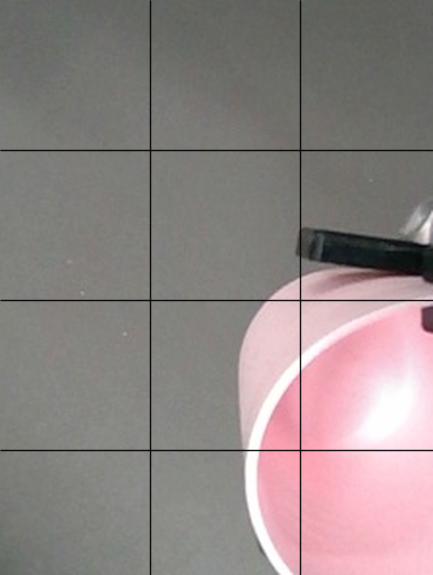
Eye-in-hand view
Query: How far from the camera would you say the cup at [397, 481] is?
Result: 8.2 inches.
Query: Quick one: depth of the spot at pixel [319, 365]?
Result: 8.9 inches.
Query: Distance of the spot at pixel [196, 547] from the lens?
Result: 22.0 inches.
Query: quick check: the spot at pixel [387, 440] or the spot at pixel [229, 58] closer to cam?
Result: The spot at pixel [387, 440].
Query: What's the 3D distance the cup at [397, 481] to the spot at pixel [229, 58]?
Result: 16.0 inches.
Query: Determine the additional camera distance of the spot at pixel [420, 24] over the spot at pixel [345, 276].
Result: 15.0 inches.
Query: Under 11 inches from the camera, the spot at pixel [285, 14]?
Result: No.
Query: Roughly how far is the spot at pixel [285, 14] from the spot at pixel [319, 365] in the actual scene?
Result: 15.9 inches.
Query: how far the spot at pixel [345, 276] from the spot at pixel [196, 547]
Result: 15.9 inches.
